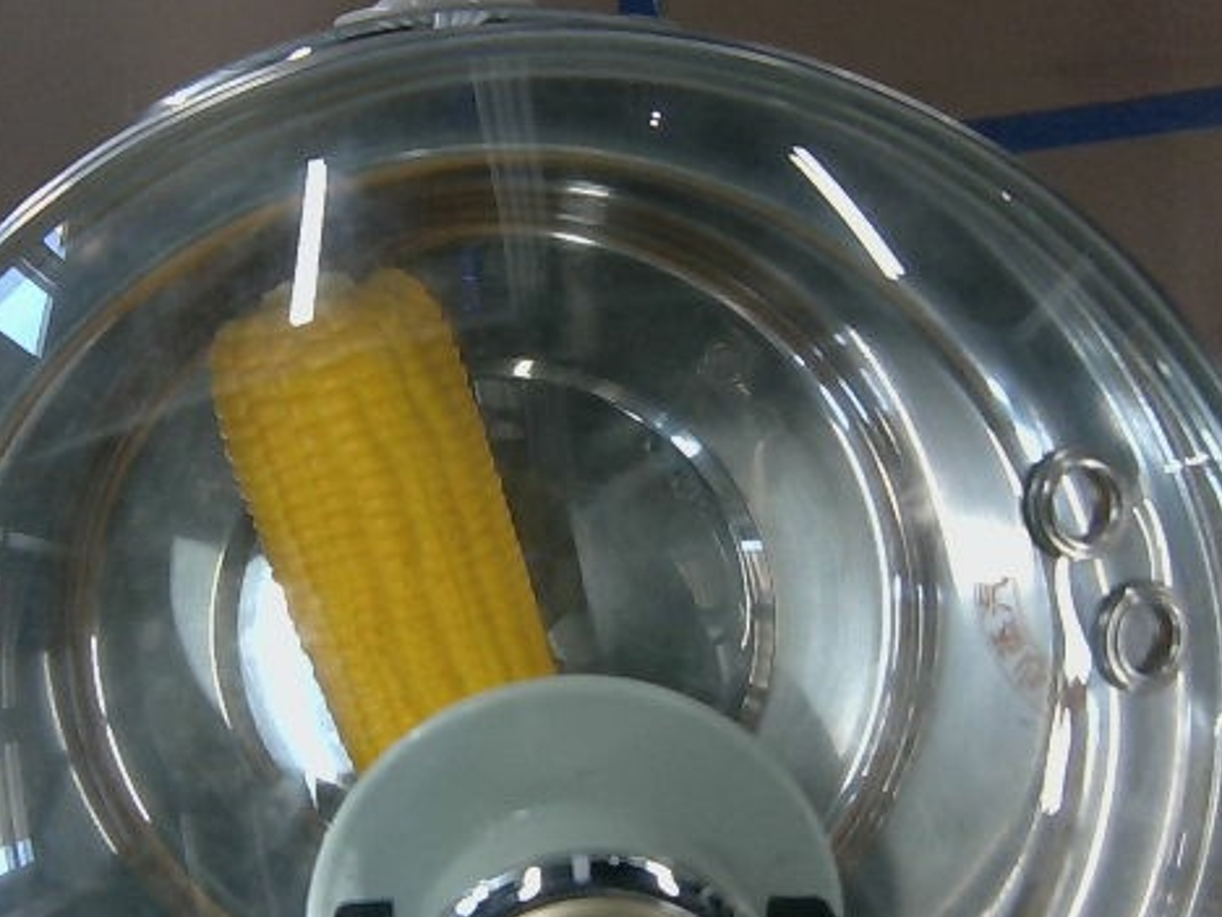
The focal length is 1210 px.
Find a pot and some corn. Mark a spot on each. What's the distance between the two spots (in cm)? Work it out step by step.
Pot: pixel (876, 468), depth ~ 25.0 cm
Corn: pixel (353, 429), depth ~ 23.0 cm
Gap across the image ~ 10.6 cm
Depth gap = 25.0 - 23.0 = 2.0 cm
Straight-line distance = sqrt(gap across the image**2 + depth gap**2) = sqrt(10.6**2 + 2.0**2) = 10.8 cm
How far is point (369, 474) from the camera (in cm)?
23.1
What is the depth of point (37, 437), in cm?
20.2
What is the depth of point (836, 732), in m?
0.277
